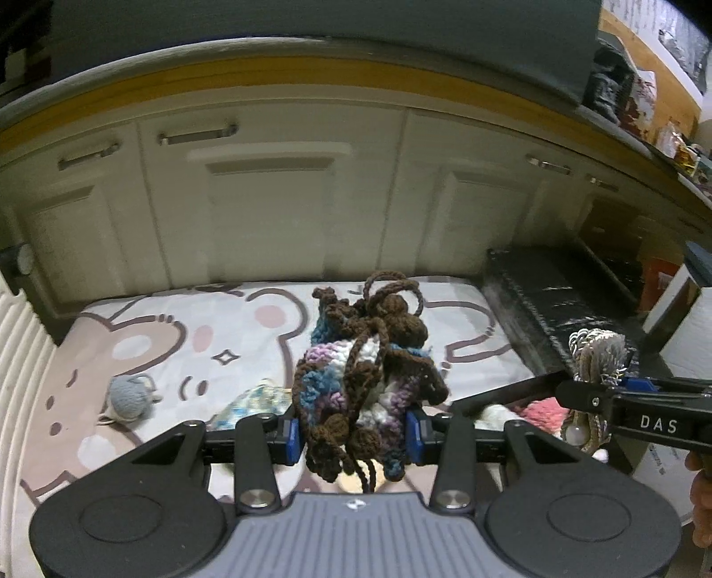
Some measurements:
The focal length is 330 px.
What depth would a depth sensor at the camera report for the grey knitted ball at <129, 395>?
0.30 meters
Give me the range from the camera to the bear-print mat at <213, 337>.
0.43 meters
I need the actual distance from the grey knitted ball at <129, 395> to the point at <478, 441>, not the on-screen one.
0.36 meters
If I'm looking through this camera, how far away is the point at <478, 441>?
0.09 meters
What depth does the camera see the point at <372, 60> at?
0.28 meters
